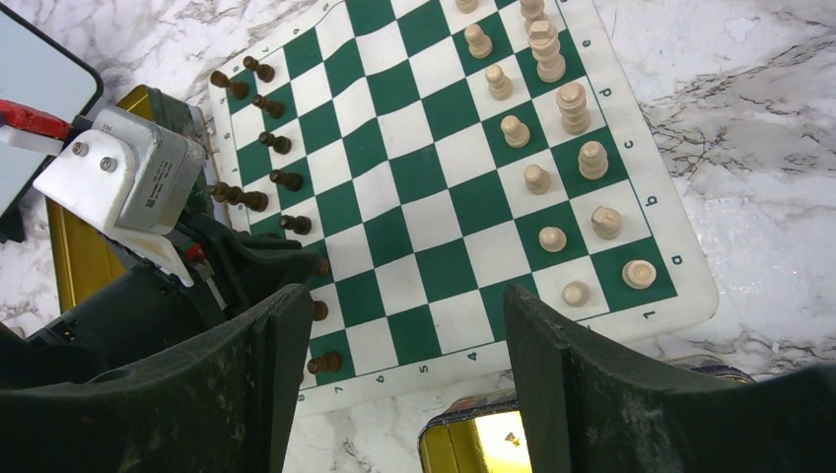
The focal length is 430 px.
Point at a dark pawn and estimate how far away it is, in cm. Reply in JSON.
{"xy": [297, 224], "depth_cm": 34.1}
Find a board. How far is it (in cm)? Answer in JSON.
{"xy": [425, 212], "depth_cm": 31.2}
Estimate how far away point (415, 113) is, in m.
0.324
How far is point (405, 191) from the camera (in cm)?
32.0
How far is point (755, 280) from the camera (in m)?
0.230
